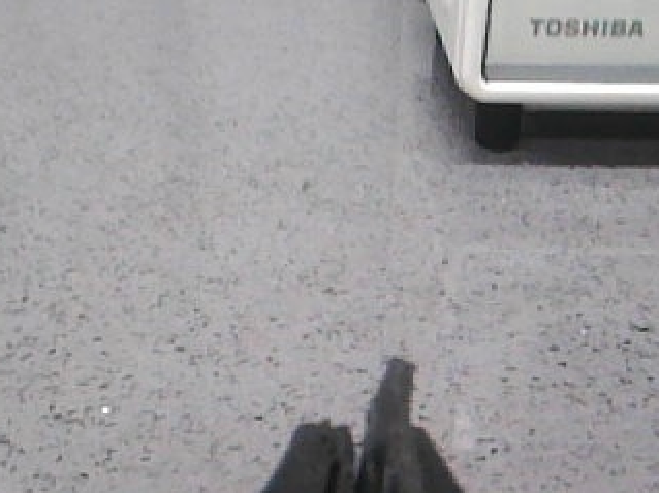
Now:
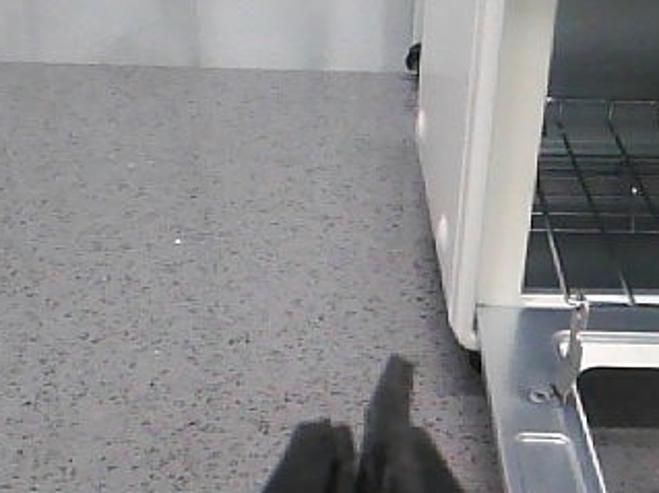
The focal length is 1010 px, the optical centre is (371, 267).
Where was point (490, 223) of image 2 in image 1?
out of view
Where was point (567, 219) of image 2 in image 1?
hidden
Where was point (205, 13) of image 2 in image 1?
out of view
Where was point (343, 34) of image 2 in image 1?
out of view
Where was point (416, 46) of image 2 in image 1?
out of view
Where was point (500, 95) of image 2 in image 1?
out of view
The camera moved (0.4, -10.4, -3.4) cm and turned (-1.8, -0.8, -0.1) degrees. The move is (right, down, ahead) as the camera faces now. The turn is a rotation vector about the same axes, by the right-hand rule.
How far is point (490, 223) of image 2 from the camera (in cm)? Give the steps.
Match in image 1: out of view, so can't triangulate
Depth by eye: about 38.0 cm
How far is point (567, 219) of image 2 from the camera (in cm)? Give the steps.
Match in image 1: hidden, so can't triangulate
Depth by eye: about 48.5 cm
